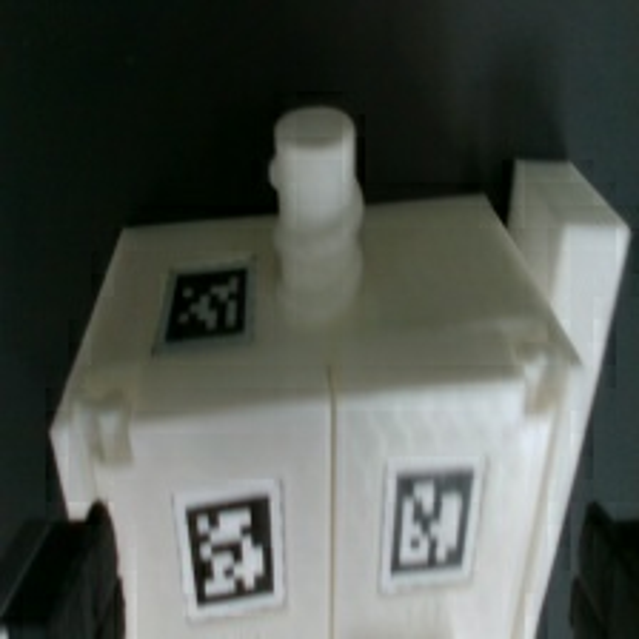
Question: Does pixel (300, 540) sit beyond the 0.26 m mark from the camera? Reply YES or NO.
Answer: NO

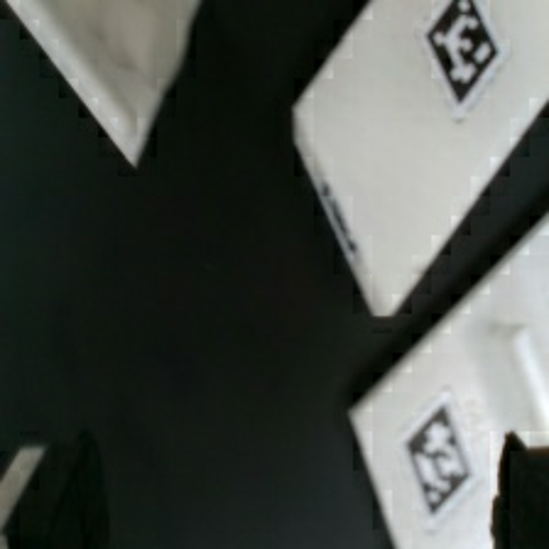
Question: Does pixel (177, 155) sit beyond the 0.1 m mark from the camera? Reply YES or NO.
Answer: YES

